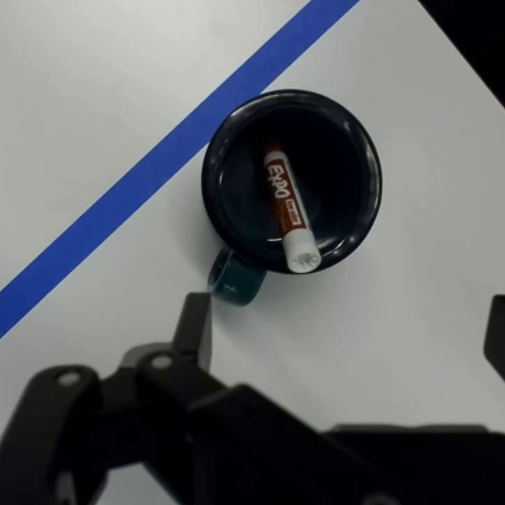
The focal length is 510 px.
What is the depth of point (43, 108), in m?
0.360
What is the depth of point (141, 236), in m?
0.375
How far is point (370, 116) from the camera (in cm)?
38.8
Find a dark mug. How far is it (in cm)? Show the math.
Location: (294, 116)
Edge pixels: (204, 201), (381, 189)
Apparent span = √((381 - 204)² + (201 - 189)²) = 177 px
True span ≈ 10.2 cm
Distance from the camera = focal length · true span / apparent span = 510 · 10.2 / 177 = 29.4 cm
